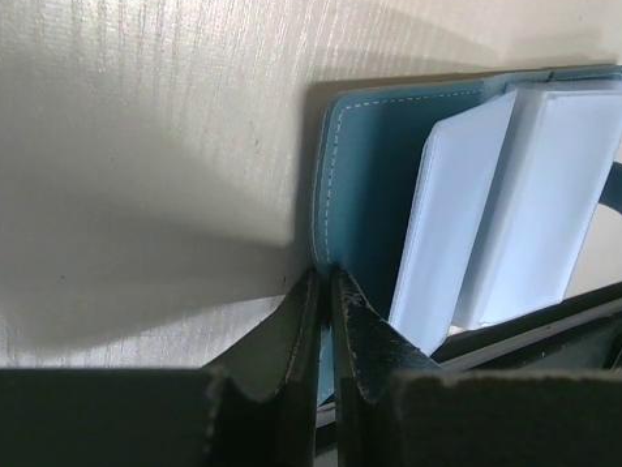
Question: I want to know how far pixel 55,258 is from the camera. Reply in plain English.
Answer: I'd estimate 104 mm.

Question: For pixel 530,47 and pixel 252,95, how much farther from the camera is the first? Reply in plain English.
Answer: 51 mm.

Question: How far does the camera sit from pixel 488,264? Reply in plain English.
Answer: The depth is 185 mm.

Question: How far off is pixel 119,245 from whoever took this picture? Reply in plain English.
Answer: It's 111 mm away.

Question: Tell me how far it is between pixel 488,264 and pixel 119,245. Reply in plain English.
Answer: Straight line: 129 mm.

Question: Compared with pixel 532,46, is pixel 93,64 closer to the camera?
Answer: yes

